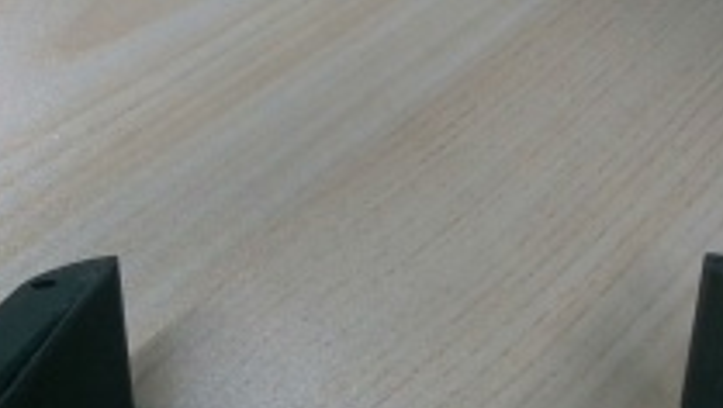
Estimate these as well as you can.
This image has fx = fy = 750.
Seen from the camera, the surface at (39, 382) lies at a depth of 67 millimeters.
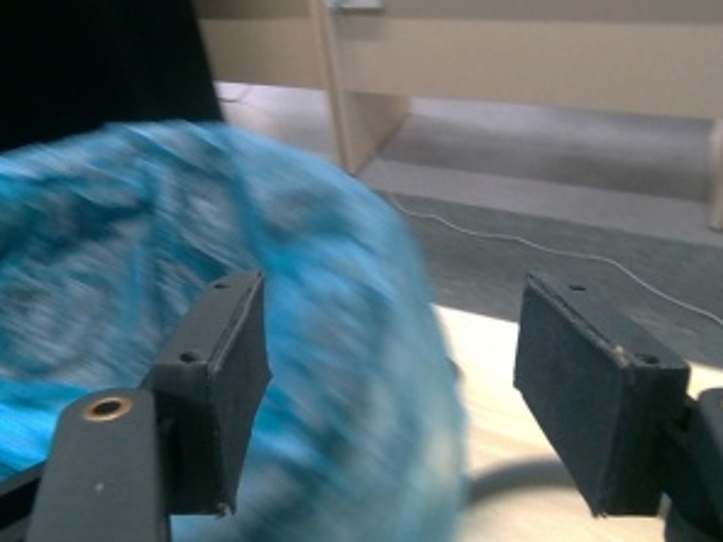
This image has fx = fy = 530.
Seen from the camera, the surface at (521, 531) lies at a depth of 368 millimeters.
